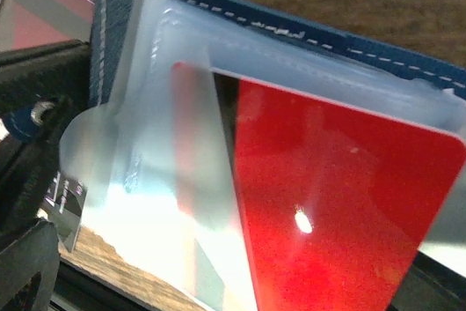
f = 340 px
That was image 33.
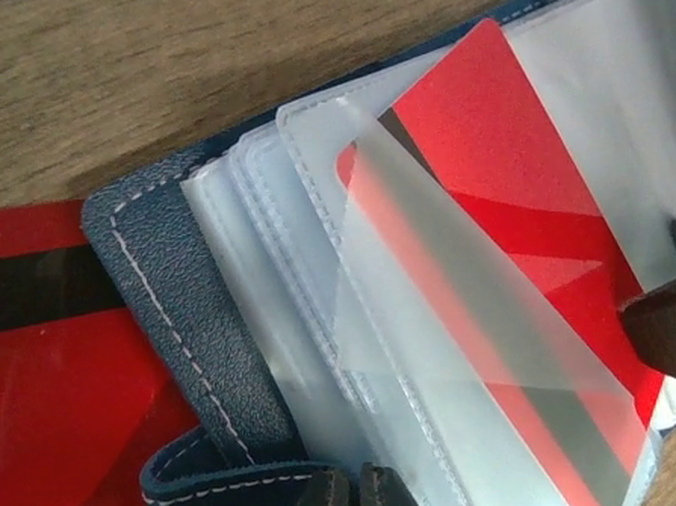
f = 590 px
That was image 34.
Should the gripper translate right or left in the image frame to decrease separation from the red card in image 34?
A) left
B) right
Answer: A) left
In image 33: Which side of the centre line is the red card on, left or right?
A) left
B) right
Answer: B) right
